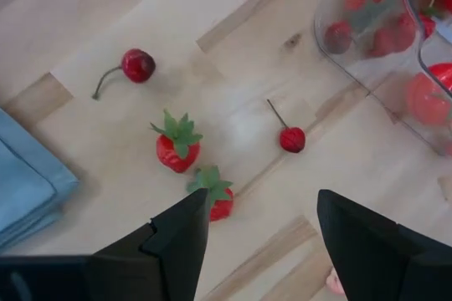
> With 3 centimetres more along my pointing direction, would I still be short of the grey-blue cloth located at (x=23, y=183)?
Yes
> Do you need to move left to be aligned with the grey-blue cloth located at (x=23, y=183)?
Yes
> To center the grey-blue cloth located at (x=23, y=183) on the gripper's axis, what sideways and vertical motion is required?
Left by 15.9 centimetres, down by 2.7 centimetres
